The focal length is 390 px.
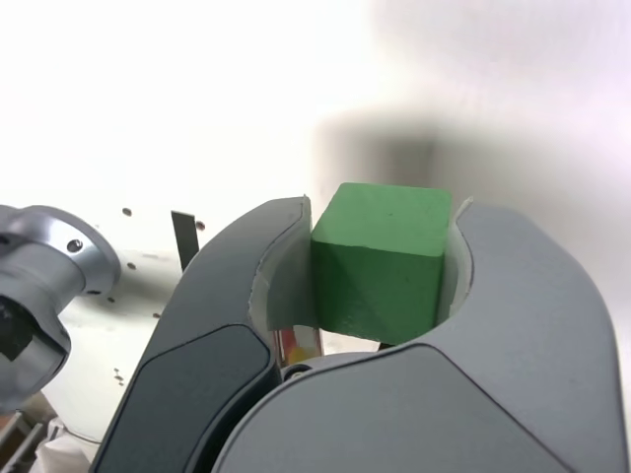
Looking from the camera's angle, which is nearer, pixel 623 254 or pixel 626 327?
pixel 623 254

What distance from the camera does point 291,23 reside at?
205 millimetres

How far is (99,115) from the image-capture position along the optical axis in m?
0.265

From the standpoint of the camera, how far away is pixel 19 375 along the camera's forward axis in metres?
0.290

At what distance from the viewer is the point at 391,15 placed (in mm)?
194

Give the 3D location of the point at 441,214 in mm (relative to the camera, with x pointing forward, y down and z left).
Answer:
(119, -7, -40)

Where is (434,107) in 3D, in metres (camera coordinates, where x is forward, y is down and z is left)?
(0.218, -0.073, -0.069)

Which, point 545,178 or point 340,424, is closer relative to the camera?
point 340,424

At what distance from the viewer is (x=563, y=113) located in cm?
20.6

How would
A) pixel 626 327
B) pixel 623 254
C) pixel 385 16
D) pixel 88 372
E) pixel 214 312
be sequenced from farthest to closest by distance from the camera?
1. pixel 88 372
2. pixel 626 327
3. pixel 623 254
4. pixel 385 16
5. pixel 214 312

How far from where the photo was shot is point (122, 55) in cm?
23.5

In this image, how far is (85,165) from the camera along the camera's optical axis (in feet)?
0.966

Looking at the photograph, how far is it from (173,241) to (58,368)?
0.463 ft

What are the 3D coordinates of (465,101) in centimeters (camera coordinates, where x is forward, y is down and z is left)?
(21.2, -7.5, -8.5)

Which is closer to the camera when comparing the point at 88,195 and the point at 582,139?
the point at 582,139

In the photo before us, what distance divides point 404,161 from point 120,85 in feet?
0.620

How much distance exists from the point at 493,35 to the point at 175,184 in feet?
0.743

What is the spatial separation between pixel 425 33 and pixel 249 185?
14.7 cm

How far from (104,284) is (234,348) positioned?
0.346m

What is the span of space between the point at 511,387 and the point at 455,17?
0.192 metres

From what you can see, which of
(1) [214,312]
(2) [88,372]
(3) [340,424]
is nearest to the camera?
(3) [340,424]

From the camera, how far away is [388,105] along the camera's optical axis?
0.729ft

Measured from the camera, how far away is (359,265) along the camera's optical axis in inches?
4.39
